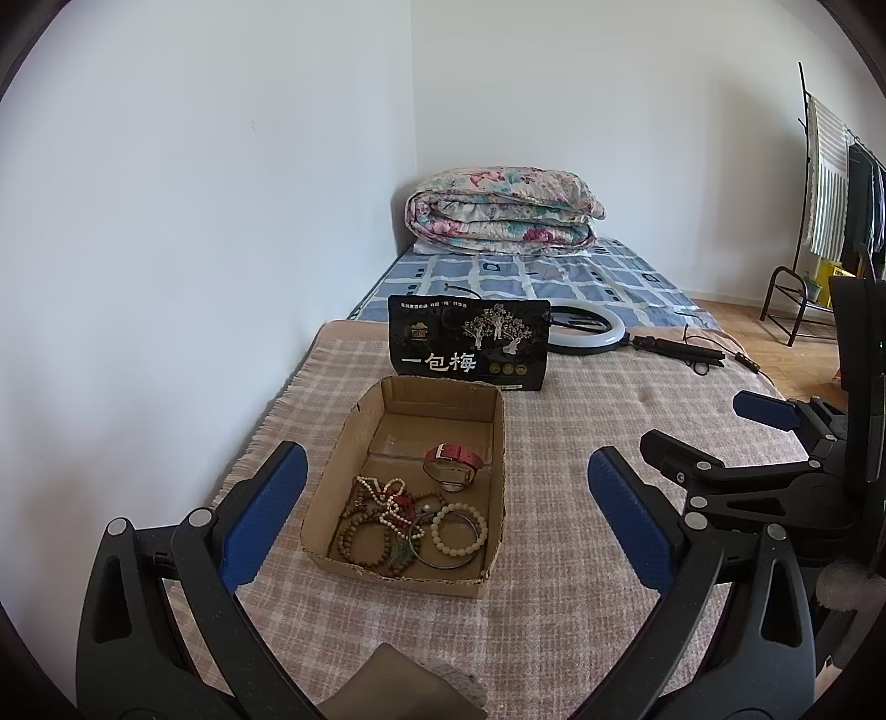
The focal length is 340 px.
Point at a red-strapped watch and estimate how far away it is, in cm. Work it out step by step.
Position in the image: (453, 466)
Edges: (428, 450), (473, 480)
Apparent span = √((473 − 428)² + (480 − 450)²) = 54 px
Physical span ≈ 5.8 cm
Depth = focal length × physical span ÷ apparent span = 340 × 5.8 ÷ 54 = 36.5 cm
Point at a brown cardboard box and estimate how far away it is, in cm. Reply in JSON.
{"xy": [404, 416], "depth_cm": 46.6}
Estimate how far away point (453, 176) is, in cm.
112.4
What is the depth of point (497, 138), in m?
1.411
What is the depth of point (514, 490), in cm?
36.0
